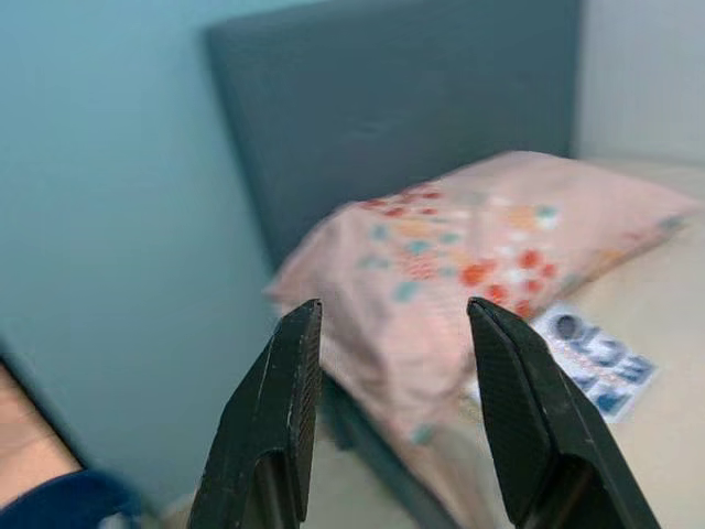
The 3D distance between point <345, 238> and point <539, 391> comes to 61.9cm.
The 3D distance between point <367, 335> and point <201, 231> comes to 35.8cm.
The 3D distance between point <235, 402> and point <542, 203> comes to 71.5cm.
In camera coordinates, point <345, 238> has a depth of 69.2cm.
